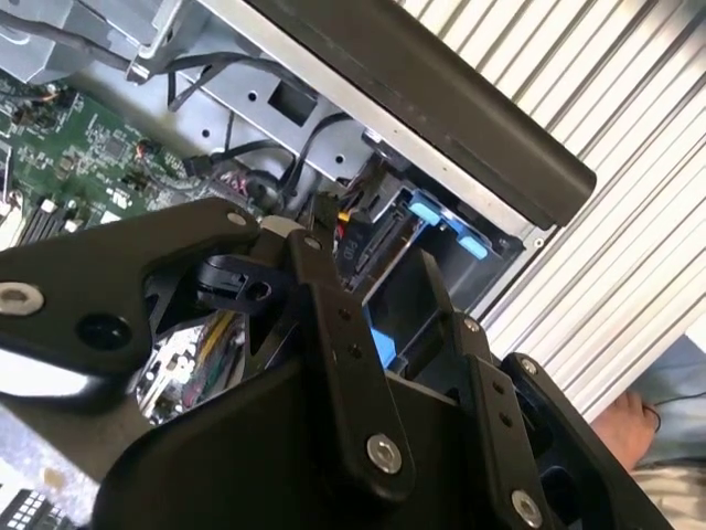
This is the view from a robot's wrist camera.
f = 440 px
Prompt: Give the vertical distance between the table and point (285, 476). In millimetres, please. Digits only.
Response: 316

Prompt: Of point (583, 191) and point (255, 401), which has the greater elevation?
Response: point (255, 401)

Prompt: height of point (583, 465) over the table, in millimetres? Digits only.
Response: 297

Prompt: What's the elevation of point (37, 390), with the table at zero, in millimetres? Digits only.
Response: 313

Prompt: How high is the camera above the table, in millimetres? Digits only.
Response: 364

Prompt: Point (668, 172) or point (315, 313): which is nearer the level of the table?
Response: point (668, 172)

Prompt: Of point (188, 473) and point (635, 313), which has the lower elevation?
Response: point (635, 313)

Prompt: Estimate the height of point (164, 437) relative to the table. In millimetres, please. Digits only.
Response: 316

